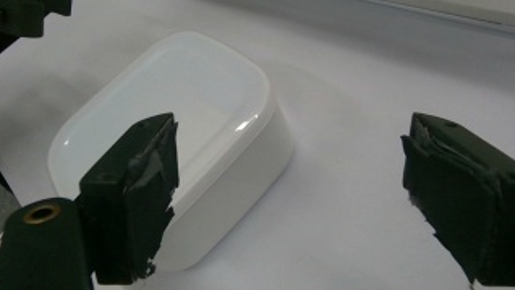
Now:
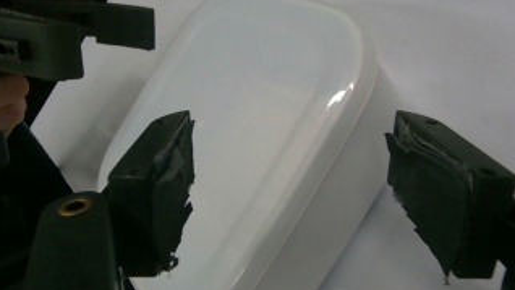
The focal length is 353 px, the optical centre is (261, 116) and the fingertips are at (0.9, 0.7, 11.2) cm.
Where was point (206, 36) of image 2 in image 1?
[166, 61]
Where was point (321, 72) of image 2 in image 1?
[239, 104]
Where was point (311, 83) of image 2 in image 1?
[231, 110]
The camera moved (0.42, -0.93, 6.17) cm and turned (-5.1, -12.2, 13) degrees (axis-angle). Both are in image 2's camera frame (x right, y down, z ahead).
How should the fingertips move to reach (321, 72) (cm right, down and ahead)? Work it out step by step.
Match in image 1: (239, 104)
Lens distortion: small
With the camera's turn undone = (239, 104) rotated by (5.1, 12.2, -13) degrees = (308, 69)
Disparity in x = 308 − 321 = -13 px
Pixels from centre = 308 − 261 = 47 px
Depth = (focal length × move right − pixels from centre × move ahead) ÷ disparity = (353 × 0.42 − 47 × 6.17) ÷ (-13) = (148.26 − 289.99) ÷ (-13) = -141.73 ÷ (-13) = 10.9 cm
Right of the camera = (x − centre x) × depth ÷ focal length = (321 − 261) × 10.9 ÷ 353 = 1.9 cm
Down from the camera = (y − centre y) × depth ÷ focal length = (72 − 116) × 10.9 ÷ 353 = -1.4 cm
Offset = (right, down, depth) − fingertips = (1.9, -1.4, 10.9) − (0.9, 0.7, 11.2) = (1.0, -2.1, -0.3) cm
Would the fingertips close on that exact spot? no
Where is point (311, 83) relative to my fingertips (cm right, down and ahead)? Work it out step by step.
Match in image 1: (231, 110)
Lens distortion: small
With the camera's turn undone = (231, 110) rotated by (5.1, 12.2, -13) degrees = (302, 77)
Disparity in x = 302 − 311 = -9 px, too small to triangulate
Estimated depth ≈ 11.6 cm
Right of the camera = (x − centre x) × depth ÷ focal length = (311 − 261) × 11.6 ÷ 353 = 1.6 cm
Down from the camera = (y − centre y) × depth ÷ focal length = (83 − 116) × 11.6 ÷ 353 = -1.1 cm
Offset = (right, down, depth) − fingertips = (1.6, -1.1, 11.6) − (0.9, 0.7, 11.2) = (0.7, -1.8, 0.4) cm
Would the fingertips close on that exact spot? maybe
